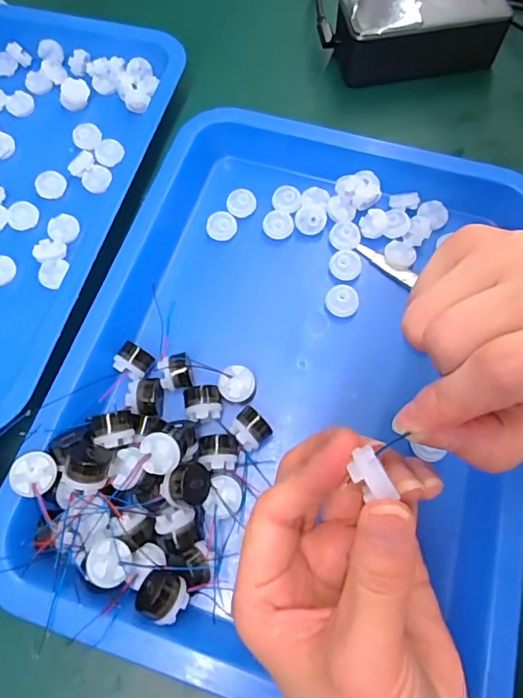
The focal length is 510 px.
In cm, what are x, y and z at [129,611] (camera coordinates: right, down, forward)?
(-6.3, 12.5, 26.9)

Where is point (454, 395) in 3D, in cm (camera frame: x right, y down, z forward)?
(5.8, 1.3, 15.6)

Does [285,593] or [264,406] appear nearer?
[285,593]

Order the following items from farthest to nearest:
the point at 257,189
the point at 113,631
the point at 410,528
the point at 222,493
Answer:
the point at 257,189 → the point at 222,493 → the point at 113,631 → the point at 410,528

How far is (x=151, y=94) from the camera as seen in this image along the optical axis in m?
0.383

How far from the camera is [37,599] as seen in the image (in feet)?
0.877

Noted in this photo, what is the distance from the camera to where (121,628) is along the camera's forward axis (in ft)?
0.859

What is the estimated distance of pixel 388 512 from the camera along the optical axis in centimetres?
16.2

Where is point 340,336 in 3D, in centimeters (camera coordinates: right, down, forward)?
(5.1, -1.0, 32.8)

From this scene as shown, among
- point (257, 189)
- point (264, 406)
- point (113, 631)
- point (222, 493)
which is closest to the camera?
point (113, 631)

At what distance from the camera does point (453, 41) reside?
370 millimetres

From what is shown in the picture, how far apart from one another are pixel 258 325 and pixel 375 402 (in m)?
0.087

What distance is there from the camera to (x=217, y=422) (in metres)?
0.314

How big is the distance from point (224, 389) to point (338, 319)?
0.086 metres

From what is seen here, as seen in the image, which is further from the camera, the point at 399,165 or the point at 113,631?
the point at 399,165

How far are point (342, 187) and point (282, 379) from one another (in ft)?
0.452

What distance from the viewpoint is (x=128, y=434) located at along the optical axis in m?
0.284

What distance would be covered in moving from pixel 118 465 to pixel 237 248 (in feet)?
0.521

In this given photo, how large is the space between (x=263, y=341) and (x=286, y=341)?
0.048 ft

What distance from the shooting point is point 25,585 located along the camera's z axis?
26.8 centimetres

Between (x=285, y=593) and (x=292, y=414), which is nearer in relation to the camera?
(x=285, y=593)

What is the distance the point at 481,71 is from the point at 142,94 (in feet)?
0.923

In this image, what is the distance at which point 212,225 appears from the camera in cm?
35.0
